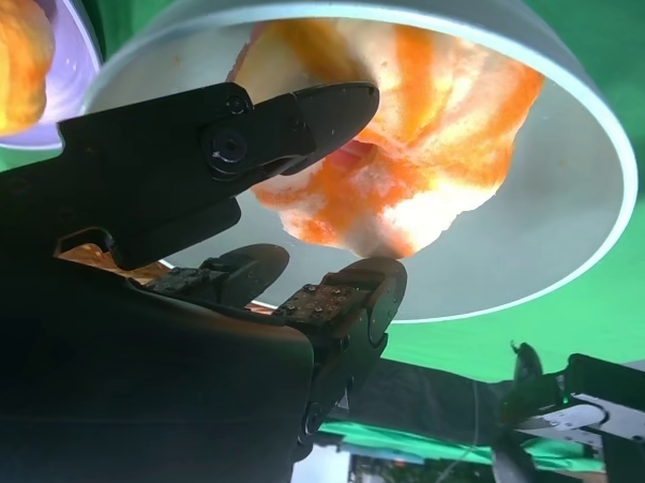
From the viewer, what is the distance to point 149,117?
0.071m

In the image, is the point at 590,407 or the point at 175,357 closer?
the point at 175,357

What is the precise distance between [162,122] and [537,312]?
18.86 inches

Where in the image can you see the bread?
(432, 145)

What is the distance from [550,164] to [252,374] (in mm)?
160

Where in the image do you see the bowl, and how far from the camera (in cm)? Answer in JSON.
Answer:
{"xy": [573, 220], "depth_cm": 17.5}

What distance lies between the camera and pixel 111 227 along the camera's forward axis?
68 millimetres

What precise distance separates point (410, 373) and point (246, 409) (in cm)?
98.8

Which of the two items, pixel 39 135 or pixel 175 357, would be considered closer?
pixel 175 357

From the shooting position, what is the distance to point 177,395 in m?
0.058

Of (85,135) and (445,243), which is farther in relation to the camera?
(445,243)

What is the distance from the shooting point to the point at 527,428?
273 millimetres

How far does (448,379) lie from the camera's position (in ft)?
3.319

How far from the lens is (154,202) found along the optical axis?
0.238 ft

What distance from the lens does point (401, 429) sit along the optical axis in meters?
0.923

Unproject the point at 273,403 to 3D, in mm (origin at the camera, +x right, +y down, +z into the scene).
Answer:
(-8, 28, 71)

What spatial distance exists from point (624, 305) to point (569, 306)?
0.048 metres

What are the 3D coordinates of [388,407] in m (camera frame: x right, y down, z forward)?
(0.148, 0.372, 0.932)

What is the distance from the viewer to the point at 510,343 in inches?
22.38
